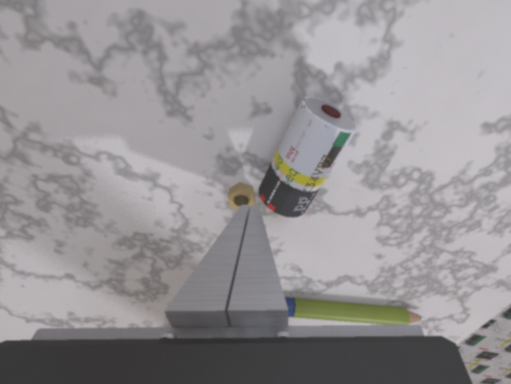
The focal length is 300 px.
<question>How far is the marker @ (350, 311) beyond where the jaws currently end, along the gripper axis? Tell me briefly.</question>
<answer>0.5 cm or so.</answer>
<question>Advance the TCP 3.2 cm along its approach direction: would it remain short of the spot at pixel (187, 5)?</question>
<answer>No</answer>
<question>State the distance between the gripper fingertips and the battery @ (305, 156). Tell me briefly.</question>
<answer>Approximately 4.7 cm.</answer>
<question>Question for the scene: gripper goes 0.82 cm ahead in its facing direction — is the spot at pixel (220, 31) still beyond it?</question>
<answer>Yes</answer>
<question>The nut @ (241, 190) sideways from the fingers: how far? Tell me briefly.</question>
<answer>Close to 0.6 cm to the left.</answer>
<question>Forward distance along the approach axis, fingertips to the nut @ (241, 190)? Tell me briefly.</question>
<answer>I'd say 0.9 cm.</answer>
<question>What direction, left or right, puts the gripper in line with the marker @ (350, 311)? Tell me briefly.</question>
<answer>right</answer>
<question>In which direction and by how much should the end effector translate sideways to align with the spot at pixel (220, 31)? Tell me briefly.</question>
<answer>My estimate is 0.8 cm to the left.</answer>
